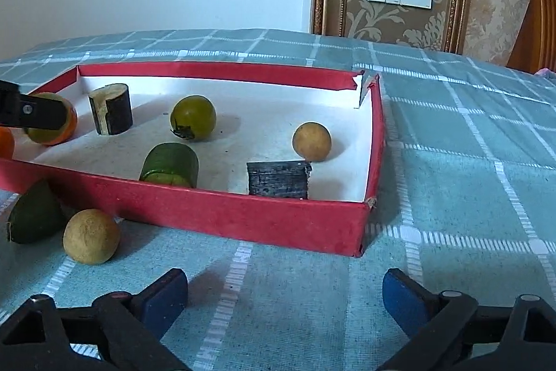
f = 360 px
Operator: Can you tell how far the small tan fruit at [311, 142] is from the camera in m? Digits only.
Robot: 0.231
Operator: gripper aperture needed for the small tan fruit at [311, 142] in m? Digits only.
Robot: 0.026
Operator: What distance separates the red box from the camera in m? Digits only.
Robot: 0.166
